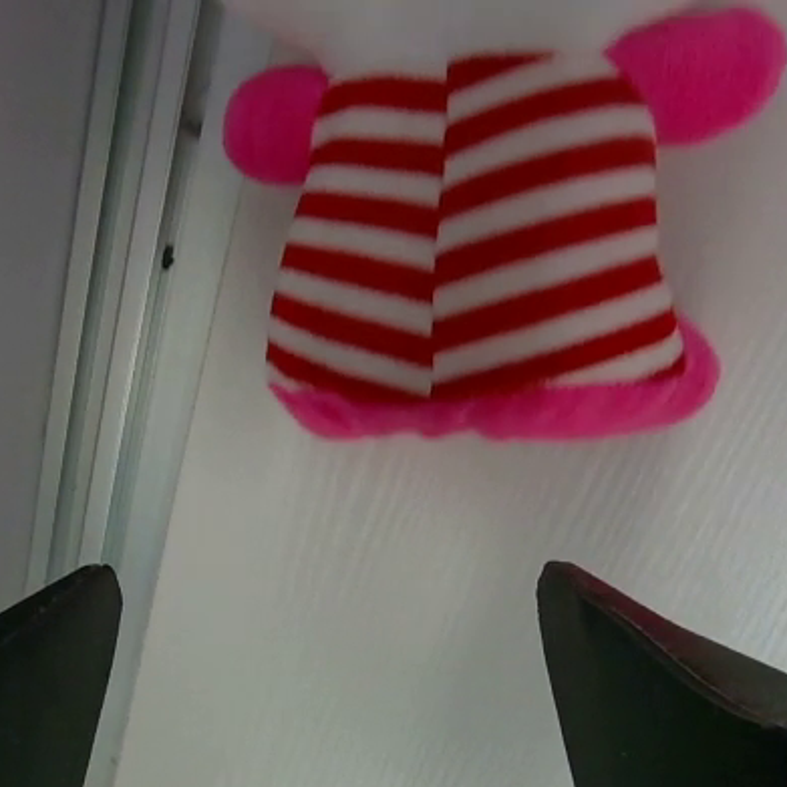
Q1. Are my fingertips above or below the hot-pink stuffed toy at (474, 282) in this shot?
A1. below

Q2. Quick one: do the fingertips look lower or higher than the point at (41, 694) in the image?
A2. higher

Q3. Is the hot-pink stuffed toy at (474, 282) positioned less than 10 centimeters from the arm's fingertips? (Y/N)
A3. Y

